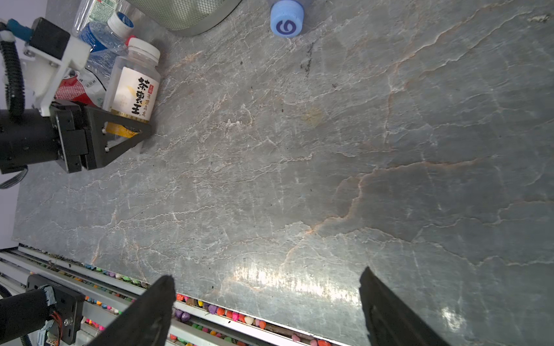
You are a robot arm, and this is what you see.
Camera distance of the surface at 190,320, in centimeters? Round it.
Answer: Close to 29 cm.
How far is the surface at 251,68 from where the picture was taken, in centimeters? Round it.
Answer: 26 cm.
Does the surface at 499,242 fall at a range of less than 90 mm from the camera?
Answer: No
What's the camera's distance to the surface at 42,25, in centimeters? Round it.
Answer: Estimated at 21 cm.
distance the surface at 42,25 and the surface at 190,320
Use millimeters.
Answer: It's about 354 mm.
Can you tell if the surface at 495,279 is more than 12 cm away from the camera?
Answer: Yes
